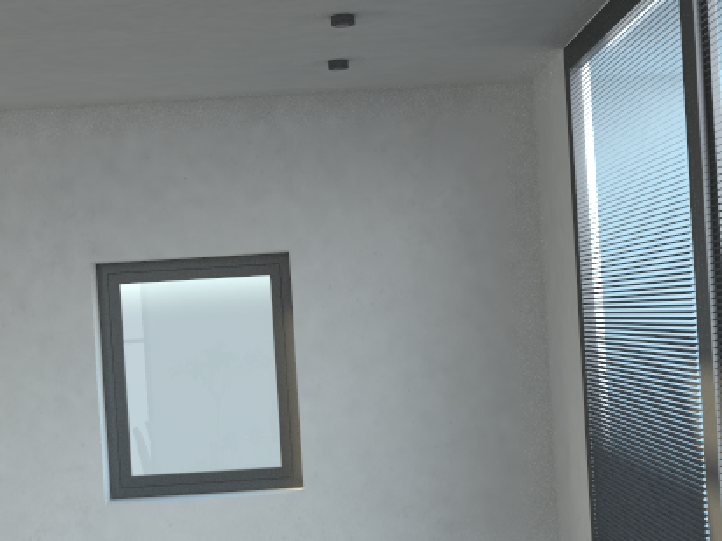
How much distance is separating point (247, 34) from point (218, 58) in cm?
49

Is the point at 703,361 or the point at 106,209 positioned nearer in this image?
the point at 703,361

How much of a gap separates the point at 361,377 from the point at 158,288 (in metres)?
1.05

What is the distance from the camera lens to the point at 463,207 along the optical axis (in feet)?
23.3

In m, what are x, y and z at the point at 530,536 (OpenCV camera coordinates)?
(0.77, 1.22, 7.05)

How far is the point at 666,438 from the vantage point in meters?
4.73

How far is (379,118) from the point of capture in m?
7.09

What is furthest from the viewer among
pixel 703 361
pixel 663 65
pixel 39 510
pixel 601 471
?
pixel 39 510

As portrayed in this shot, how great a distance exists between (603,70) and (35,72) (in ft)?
7.15

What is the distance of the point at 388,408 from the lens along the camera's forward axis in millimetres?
7049

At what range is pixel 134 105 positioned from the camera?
7052 mm

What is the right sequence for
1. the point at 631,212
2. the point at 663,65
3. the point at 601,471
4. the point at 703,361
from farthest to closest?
the point at 601,471 > the point at 631,212 > the point at 663,65 > the point at 703,361

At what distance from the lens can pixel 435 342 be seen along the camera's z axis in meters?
7.07

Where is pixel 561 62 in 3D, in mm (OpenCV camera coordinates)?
(804, -833, 6265)

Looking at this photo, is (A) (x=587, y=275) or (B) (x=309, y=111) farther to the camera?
(B) (x=309, y=111)

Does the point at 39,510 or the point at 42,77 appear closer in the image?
the point at 42,77

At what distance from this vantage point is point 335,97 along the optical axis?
23.2ft

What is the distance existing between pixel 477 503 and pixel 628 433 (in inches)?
69.9

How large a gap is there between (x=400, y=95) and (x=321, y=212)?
0.64 metres

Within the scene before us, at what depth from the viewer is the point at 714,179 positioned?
4.13 metres

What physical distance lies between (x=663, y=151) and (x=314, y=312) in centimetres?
270

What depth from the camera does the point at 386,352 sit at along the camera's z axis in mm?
7055

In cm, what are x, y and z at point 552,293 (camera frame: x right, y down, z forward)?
(84, 10, 681)
